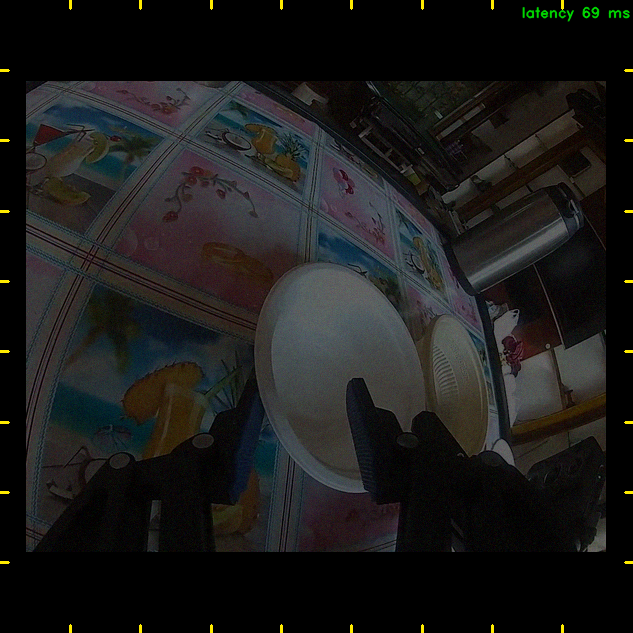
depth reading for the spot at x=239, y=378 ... 15.6cm
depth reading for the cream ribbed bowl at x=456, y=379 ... 29.1cm
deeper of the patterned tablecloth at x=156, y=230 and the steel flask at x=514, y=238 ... The steel flask
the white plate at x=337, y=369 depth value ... 18.3cm
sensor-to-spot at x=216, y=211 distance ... 19.2cm
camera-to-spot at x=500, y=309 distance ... 205.9cm
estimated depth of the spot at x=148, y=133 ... 17.2cm
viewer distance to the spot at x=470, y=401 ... 27.5cm
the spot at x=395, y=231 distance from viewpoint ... 38.6cm
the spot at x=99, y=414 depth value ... 10.0cm
